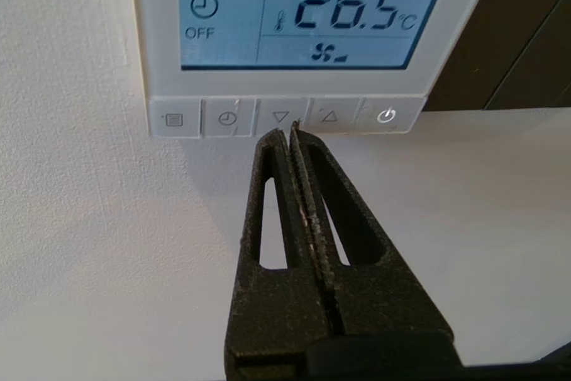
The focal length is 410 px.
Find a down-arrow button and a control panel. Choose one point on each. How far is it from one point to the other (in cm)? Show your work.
Down-arrow button: at (280, 117), depth ≈ 11.6 cm
Control panel: at (294, 82), depth ≈ 10.8 cm
Gap in the image plane ≈ 0.9 cm
Depth gap = 11.6 − 10.8 = 0.8 cm
Total distance = √(gap in the image plane² + depth gap²) = √(0.9² + 0.8²) = 1.2 cm
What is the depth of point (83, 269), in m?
0.200
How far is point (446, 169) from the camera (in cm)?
18.0
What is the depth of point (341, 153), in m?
0.163
